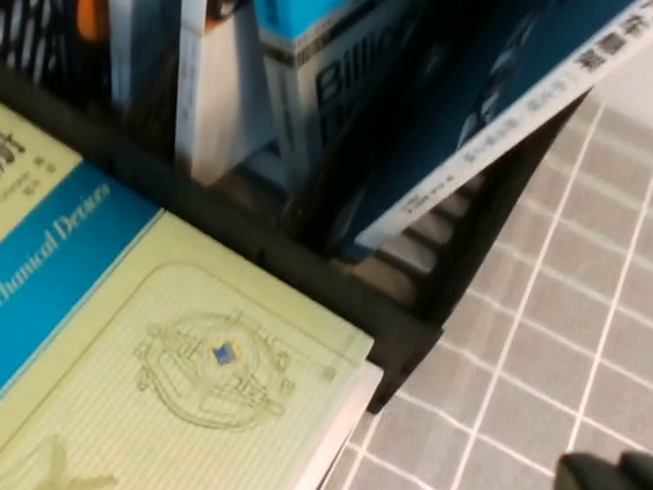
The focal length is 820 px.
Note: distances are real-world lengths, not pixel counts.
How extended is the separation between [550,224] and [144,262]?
25.1 centimetres

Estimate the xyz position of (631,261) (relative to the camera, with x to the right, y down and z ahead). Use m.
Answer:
(0.175, 0.010, 0.486)

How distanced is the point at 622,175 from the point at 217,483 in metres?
0.334

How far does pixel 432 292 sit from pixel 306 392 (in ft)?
0.383

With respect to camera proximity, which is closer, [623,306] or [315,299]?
[315,299]

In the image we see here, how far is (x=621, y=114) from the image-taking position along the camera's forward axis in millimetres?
540

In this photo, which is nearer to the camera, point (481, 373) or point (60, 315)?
point (60, 315)

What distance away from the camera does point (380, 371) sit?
367 mm

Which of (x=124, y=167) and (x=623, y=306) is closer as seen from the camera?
(x=124, y=167)

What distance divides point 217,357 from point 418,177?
0.362ft

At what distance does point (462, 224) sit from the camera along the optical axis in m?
0.461

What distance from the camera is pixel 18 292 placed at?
32.1 centimetres

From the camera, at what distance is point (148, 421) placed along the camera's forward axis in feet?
1.006

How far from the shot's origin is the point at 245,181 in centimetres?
42.9

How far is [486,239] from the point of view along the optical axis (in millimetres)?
358

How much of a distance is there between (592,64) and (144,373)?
192 mm

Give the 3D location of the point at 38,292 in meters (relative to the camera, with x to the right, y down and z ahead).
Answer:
(-0.115, 0.019, 0.324)

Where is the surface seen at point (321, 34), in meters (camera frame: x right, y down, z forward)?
(-0.002, -0.084, 0.338)

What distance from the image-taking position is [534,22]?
33.0cm

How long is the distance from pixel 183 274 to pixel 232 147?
0.085 metres

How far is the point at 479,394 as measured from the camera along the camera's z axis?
16.51 inches
